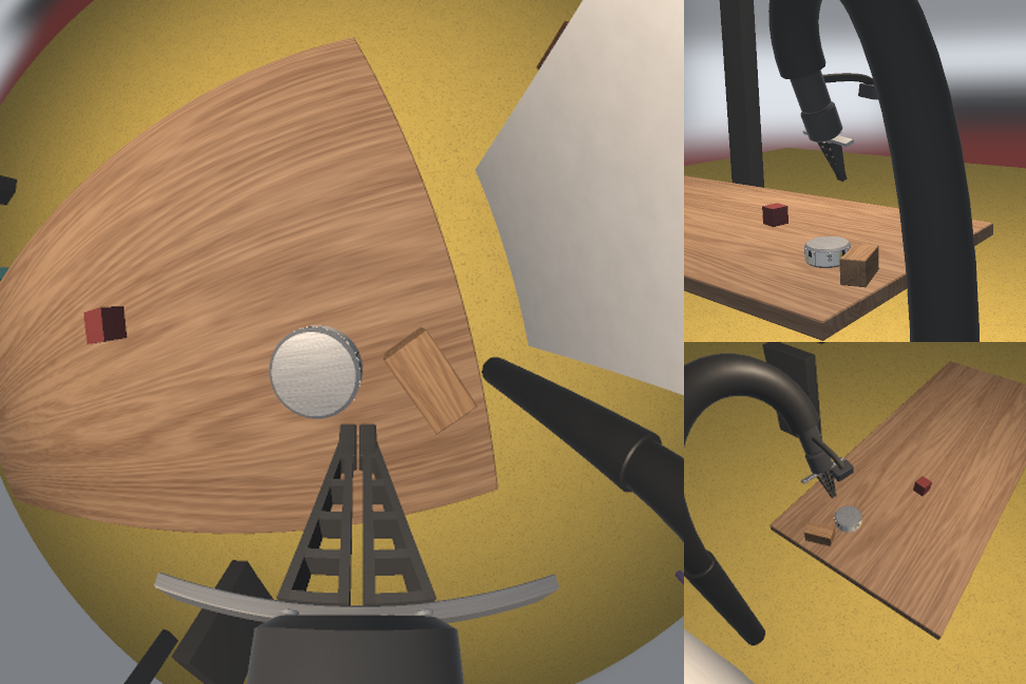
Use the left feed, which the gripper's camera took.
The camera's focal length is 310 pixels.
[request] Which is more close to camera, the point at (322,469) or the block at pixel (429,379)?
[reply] the block at pixel (429,379)
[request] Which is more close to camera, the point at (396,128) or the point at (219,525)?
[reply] the point at (396,128)
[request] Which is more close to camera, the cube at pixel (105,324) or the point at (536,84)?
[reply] the cube at pixel (105,324)
